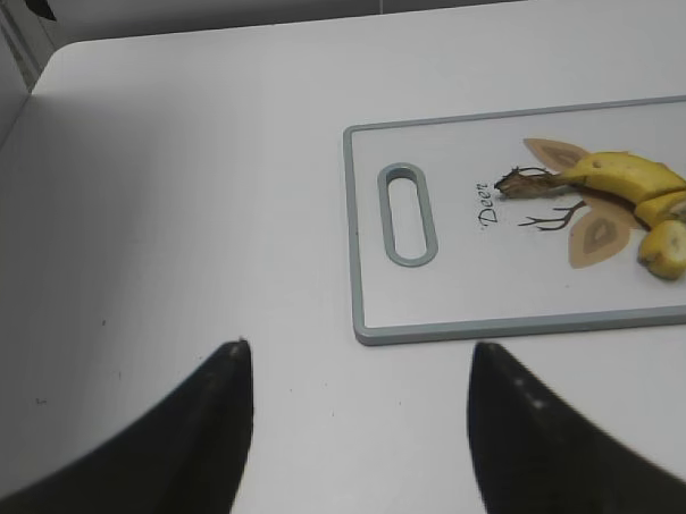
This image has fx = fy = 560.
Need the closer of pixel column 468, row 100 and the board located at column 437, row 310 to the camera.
the board located at column 437, row 310
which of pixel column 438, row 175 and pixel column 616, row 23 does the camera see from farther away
pixel column 616, row 23
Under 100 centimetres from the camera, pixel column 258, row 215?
yes
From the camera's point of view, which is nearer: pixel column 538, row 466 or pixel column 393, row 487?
pixel column 538, row 466
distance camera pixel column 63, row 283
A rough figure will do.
44 centimetres
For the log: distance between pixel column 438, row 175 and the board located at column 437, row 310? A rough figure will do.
14 centimetres
